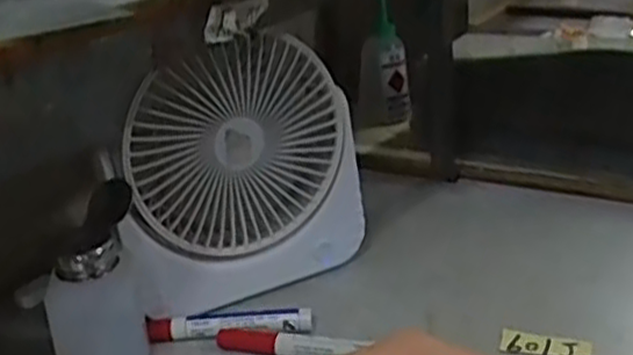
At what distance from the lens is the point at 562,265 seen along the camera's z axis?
2.233 feet

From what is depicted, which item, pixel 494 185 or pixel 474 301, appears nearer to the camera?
pixel 474 301

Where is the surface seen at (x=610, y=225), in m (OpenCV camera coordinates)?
(0.247, 0.041, 0.681)

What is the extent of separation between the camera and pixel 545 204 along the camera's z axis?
742 millimetres

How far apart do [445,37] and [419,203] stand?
0.15 metres

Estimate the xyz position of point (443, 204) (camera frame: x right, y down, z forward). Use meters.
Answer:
(0.116, 0.025, 0.743)

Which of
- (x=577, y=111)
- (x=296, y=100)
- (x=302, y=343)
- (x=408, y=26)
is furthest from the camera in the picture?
(x=408, y=26)

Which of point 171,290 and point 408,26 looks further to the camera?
point 408,26

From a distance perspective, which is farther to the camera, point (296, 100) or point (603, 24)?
point (603, 24)

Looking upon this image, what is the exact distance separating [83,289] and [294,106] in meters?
0.20

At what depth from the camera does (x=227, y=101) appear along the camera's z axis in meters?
0.56

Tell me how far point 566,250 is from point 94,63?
451 mm

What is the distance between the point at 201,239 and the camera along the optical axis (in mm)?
591

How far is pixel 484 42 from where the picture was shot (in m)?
0.98

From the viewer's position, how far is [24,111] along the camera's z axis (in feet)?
1.15

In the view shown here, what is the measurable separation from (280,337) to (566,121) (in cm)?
37.3

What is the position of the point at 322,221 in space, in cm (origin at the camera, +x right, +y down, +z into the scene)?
(0.5, 3.4, 62.8)

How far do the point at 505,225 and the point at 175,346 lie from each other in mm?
317

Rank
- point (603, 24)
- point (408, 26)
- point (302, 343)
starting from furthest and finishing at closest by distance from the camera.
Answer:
1. point (603, 24)
2. point (408, 26)
3. point (302, 343)

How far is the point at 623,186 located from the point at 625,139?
6.4 cm

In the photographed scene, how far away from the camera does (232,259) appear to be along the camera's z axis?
1.953ft

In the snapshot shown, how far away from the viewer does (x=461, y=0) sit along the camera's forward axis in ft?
4.31

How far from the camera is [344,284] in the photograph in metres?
0.62
